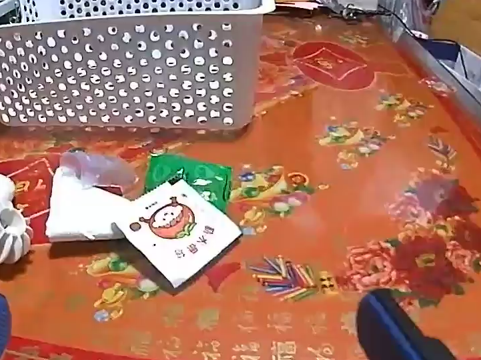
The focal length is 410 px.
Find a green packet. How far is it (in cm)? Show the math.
Position in the image: (189, 179)
Endpoints: (146, 169), (231, 190)
Span in pixels = √((231 − 146)² + (190 − 169)²) = 88 px
Real span ≈ 7.0 cm
Distance from the camera = focal length × real span ÷ span in pixels = 410 × 7.0 ÷ 88 = 32.6 cm
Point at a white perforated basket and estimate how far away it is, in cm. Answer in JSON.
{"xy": [122, 56], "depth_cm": 33.3}
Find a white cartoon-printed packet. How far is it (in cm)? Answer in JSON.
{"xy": [179, 233], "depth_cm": 26.6}
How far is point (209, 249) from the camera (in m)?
0.264
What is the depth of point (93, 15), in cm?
51.6
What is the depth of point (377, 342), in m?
0.092
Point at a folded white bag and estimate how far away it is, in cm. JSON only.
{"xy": [82, 213], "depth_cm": 27.5}
